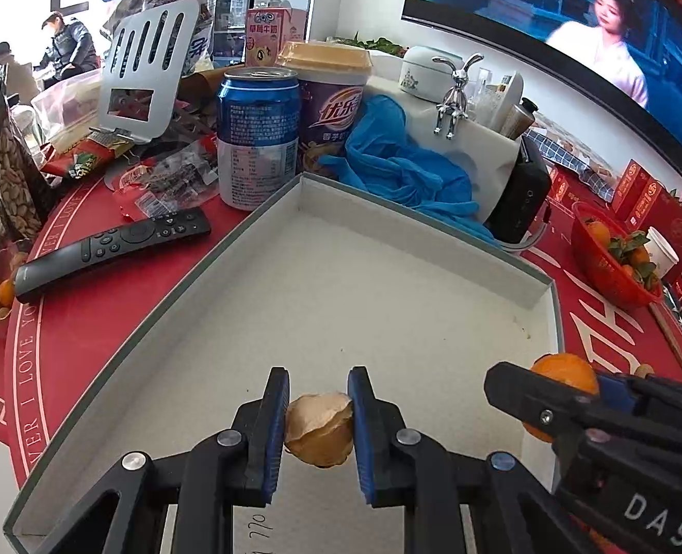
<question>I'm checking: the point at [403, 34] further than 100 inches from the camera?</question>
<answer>nope</answer>
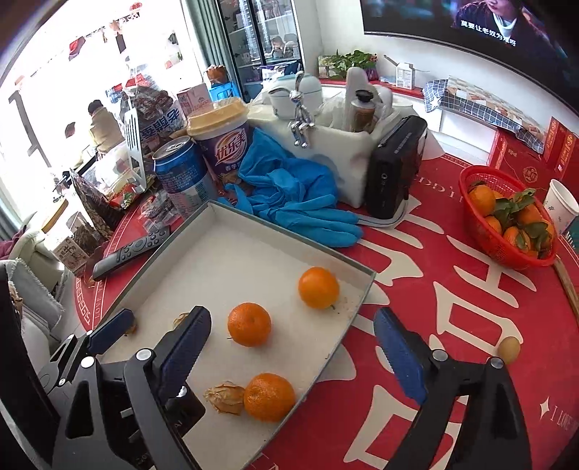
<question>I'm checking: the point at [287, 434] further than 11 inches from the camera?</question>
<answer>nope</answer>
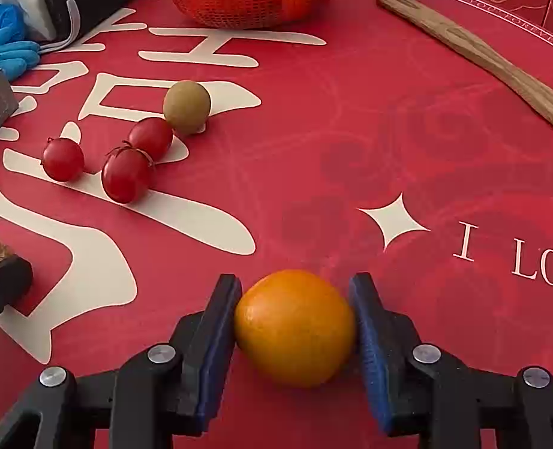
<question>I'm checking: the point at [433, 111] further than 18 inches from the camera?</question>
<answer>nope</answer>
